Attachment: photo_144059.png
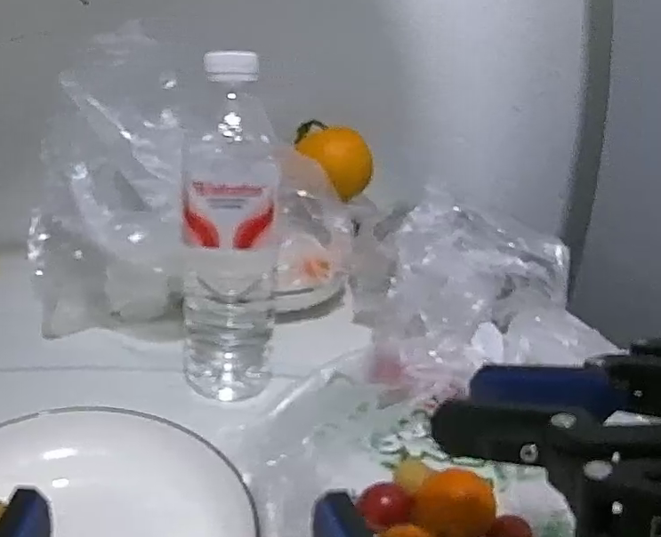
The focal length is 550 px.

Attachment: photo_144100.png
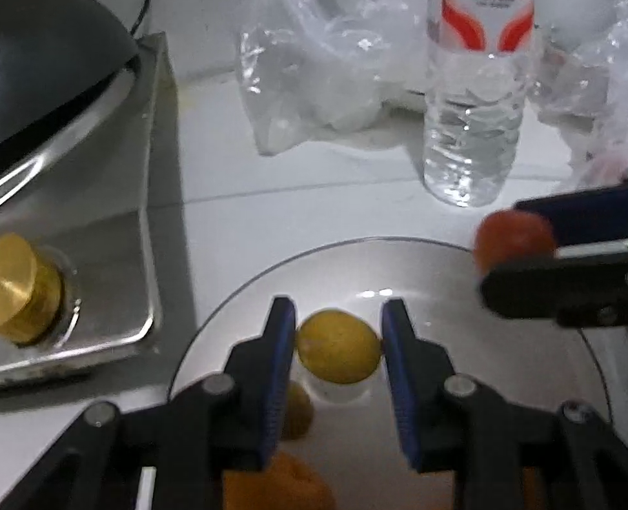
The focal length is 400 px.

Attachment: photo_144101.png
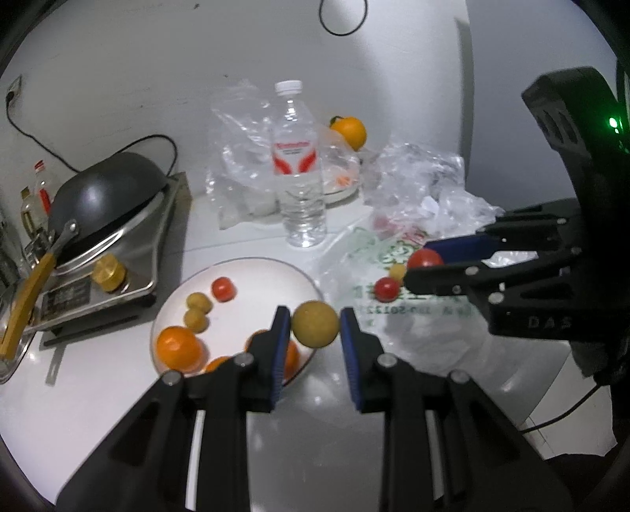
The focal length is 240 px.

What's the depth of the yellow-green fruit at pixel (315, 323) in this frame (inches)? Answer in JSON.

{"answer_in": 4}

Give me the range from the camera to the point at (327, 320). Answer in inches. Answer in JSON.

{"answer_in": 4}

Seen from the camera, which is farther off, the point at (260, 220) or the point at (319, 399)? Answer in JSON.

{"answer": "point at (260, 220)"}

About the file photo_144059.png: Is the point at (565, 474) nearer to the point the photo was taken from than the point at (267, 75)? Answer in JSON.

{"answer": true}

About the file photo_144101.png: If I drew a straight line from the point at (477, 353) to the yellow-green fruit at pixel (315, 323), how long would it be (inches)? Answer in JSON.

{"answer_in": 7}

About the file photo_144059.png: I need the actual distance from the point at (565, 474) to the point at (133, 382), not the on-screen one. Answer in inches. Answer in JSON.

{"answer_in": 12}

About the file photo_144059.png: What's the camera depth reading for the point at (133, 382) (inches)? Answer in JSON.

{"answer_in": 14}

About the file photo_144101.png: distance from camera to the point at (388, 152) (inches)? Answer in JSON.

{"answer_in": 12}

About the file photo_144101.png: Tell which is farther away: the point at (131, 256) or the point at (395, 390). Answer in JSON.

{"answer": "point at (131, 256)"}

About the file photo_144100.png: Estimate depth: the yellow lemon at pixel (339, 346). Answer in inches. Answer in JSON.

{"answer_in": 4}

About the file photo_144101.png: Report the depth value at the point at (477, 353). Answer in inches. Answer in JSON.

{"answer_in": 7}

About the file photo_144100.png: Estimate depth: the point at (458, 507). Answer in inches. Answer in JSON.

{"answer_in": 2}

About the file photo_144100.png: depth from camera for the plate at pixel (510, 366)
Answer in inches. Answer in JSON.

{"answer_in": 6}

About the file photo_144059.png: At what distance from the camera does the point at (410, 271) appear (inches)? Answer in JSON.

{"answer_in": 15}

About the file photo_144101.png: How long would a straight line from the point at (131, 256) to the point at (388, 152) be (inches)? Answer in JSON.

{"answer_in": 14}

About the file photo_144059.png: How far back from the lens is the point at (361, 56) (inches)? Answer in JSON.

{"answer_in": 28}

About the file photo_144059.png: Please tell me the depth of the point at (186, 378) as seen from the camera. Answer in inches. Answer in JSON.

{"answer_in": 15}

